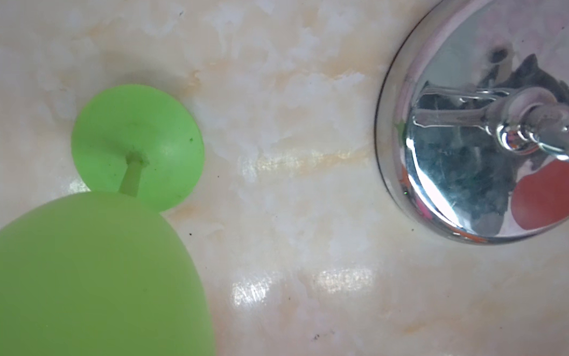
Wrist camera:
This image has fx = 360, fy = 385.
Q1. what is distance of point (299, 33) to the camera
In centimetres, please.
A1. Approximately 21.4 centimetres.

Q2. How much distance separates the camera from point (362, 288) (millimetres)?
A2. Approximately 262 millimetres.

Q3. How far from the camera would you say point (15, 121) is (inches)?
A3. Approximately 7.4 inches.

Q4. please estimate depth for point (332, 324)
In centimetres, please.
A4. Approximately 26.5 centimetres.

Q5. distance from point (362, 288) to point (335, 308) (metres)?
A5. Approximately 0.022 metres.

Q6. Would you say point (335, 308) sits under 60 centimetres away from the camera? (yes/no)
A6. Yes.

